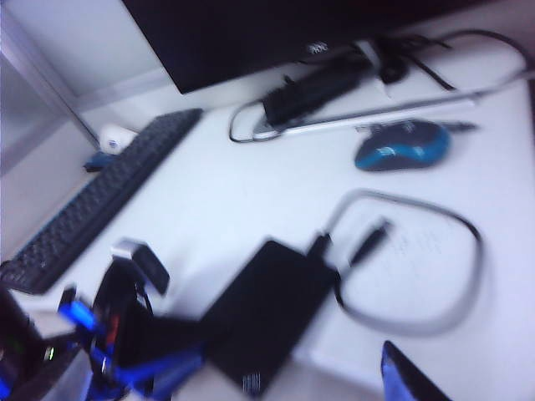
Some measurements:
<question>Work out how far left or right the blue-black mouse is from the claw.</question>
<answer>The side offset from the fingertips to the blue-black mouse works out to 140 millimeters right.</answer>
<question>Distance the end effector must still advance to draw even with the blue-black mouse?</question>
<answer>In the pointing direction, the distance still to close between the jaws and the blue-black mouse is 280 millimeters.</answer>
